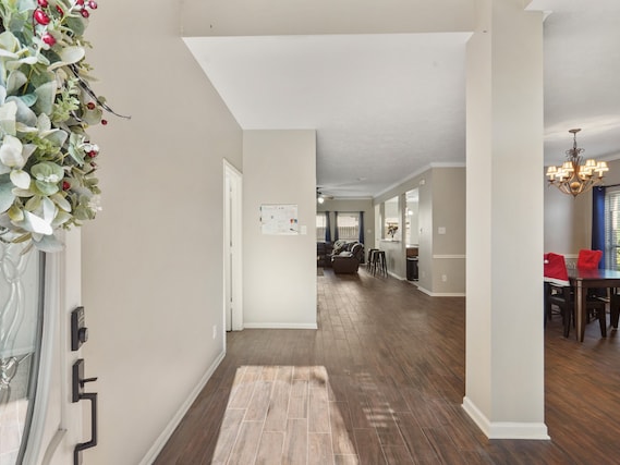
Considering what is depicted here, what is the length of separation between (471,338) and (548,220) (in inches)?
231

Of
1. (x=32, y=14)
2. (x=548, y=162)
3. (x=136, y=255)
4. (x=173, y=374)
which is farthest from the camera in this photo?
(x=548, y=162)

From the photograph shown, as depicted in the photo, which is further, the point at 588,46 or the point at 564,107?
the point at 564,107

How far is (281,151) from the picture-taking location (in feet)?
14.0

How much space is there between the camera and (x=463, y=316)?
487 cm

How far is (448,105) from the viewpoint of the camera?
11.3 feet

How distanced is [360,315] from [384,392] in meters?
2.42

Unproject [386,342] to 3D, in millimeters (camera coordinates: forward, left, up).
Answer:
(3711, -880, -1276)

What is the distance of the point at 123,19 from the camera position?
4.92 feet

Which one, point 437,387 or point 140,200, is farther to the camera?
point 437,387

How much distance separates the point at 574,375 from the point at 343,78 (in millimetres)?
3350

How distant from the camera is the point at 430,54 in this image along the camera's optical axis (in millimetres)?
2460

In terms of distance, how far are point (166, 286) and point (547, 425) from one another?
104 inches

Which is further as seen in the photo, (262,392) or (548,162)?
(548,162)

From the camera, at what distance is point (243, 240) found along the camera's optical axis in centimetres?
422

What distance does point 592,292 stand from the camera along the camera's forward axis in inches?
173

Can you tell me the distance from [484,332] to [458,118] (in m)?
2.77

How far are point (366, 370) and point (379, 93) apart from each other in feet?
8.71

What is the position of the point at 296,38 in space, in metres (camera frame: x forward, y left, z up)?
(2.28, 0.10, 1.38)

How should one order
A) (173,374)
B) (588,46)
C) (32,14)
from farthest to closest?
(588,46)
(173,374)
(32,14)

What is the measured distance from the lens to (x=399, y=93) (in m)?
3.14

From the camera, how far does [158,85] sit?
1881 millimetres

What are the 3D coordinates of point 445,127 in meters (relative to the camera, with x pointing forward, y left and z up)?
(4.22, -1.77, 1.37)
